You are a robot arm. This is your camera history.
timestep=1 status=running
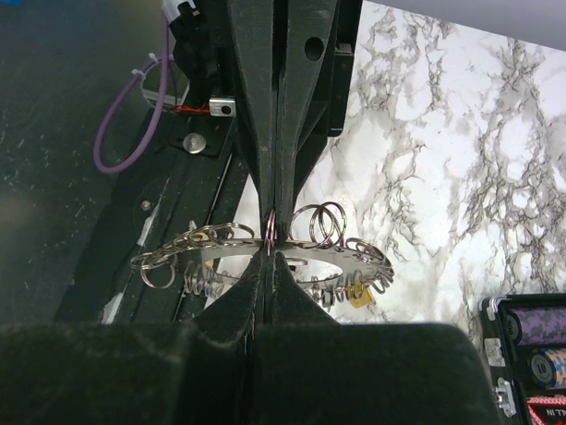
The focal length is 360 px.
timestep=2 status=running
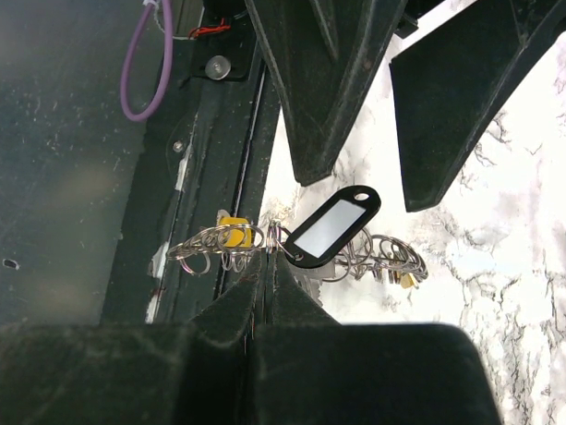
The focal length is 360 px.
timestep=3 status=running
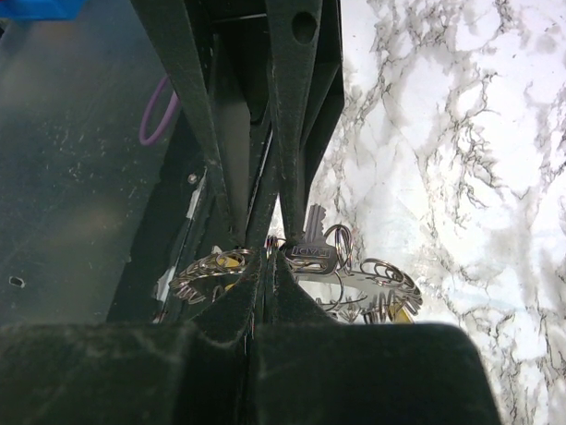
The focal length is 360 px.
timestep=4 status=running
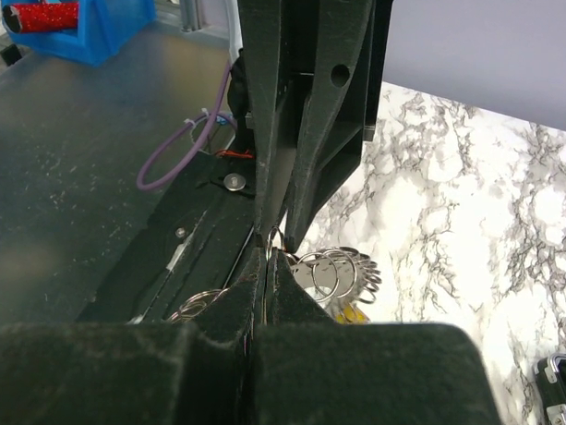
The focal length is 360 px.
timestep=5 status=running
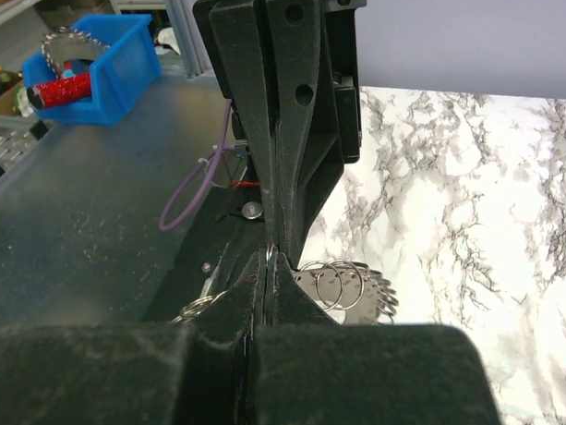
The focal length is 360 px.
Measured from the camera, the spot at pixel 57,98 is 23.7in away.
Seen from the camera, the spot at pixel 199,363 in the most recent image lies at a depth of 1.7in.
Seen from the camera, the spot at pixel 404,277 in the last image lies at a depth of 16.6in.
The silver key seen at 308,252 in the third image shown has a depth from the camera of 6.3in.
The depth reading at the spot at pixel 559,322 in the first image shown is 15.1in.
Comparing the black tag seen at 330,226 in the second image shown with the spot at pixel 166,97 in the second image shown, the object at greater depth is the spot at pixel 166,97 in the second image shown.
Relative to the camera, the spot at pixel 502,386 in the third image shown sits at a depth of 12.2in.
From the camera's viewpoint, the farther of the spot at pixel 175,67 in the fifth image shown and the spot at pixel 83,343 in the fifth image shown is the spot at pixel 175,67 in the fifth image shown.
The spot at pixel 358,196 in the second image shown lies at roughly 6.0in from the camera.
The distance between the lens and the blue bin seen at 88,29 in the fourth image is 22.6in.
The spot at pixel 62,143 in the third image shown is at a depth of 19.7in.
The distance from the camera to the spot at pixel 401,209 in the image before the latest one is 19.5in.
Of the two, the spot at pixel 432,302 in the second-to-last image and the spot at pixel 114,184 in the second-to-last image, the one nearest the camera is the spot at pixel 432,302 in the second-to-last image.
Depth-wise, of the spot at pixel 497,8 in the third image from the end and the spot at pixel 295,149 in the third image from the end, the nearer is the spot at pixel 295,149 in the third image from the end.
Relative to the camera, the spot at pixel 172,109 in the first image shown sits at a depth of 19.3in.
